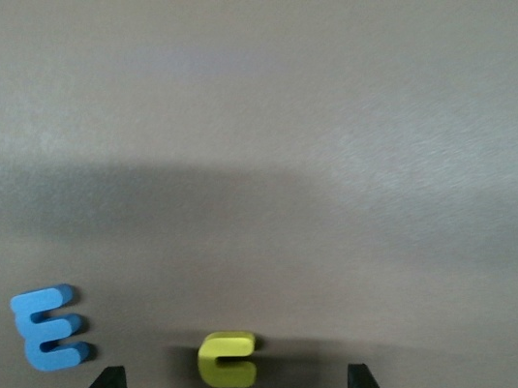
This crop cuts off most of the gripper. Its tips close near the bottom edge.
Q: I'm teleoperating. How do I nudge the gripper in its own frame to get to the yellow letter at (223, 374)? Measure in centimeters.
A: Left: 0.6 cm / down: 0.1 cm / back: 0.2 cm
